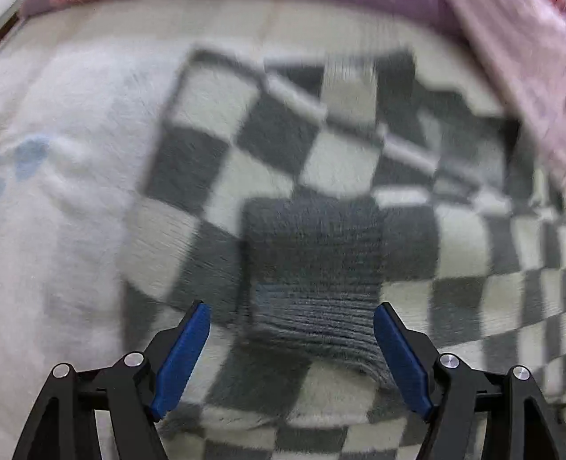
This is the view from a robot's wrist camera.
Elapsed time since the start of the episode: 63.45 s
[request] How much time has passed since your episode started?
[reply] 63.45 seconds
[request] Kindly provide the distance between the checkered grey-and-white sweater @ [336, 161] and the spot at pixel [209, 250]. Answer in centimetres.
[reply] distance from the checkered grey-and-white sweater @ [336, 161] to the spot at pixel [209, 250] is roughly 11.4 cm
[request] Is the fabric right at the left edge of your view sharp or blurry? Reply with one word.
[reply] Blurry
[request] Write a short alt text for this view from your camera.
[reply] A gripper with blue-tipped fingers reaches over a folded checkered cloth.
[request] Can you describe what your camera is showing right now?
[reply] Your black-and-blue gripper fingers are positioned over a folded grey-and-white checkered piece of fabric lying on a pale cloth, with some pinkish-purple material at the top.
